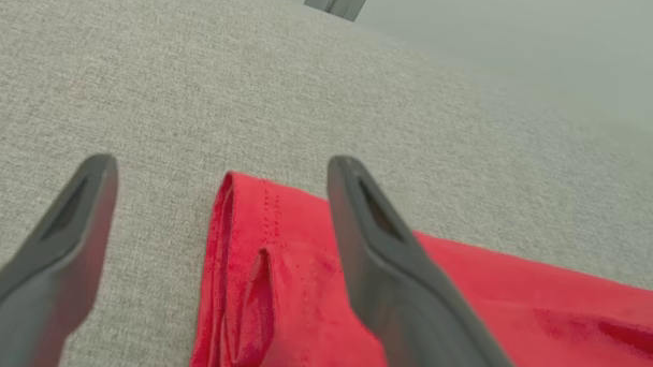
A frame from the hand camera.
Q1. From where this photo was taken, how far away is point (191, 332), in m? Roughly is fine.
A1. 0.16

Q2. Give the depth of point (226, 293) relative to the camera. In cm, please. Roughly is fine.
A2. 16

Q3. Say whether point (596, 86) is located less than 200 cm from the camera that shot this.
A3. yes

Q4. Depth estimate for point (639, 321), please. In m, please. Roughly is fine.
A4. 0.24

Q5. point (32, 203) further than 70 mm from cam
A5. yes

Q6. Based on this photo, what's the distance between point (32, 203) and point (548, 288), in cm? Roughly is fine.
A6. 20

